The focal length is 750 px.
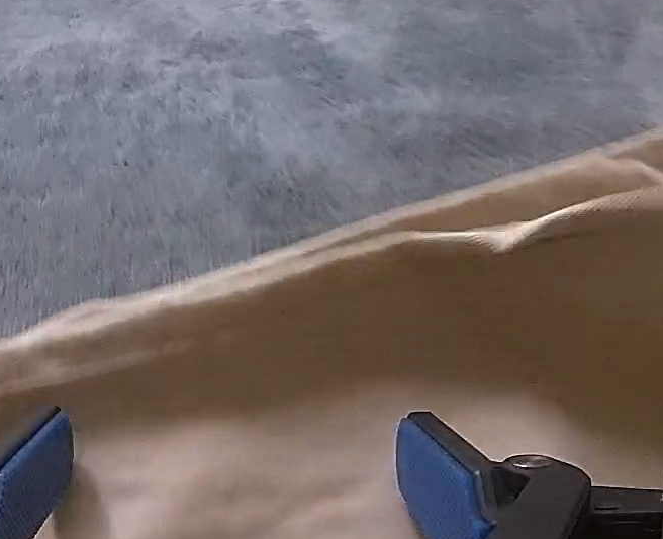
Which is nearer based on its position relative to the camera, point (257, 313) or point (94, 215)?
point (257, 313)

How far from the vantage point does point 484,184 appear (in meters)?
0.195

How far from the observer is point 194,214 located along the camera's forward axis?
19.7 centimetres

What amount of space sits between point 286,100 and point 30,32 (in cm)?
9.8

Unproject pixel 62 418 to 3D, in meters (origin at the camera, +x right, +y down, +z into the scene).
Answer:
(-0.050, 0.028, 0.134)

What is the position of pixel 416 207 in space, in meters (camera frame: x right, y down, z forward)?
(0.020, -0.015, 0.180)

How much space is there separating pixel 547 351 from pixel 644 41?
16.9 cm

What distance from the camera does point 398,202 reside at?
0.674 ft

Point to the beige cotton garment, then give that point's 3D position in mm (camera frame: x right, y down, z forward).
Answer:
(534,348), at (43, 17, 158)

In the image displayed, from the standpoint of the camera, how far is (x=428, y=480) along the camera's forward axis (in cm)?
12.4

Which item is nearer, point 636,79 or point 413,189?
point 413,189

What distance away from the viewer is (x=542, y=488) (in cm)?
9.4

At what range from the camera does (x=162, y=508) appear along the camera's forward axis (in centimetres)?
14.3

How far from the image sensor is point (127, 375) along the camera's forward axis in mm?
156

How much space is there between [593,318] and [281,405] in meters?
0.068

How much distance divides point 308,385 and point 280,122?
91mm

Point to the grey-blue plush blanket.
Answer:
[128, 14]

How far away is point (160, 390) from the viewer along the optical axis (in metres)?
0.157

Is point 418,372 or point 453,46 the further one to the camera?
point 453,46
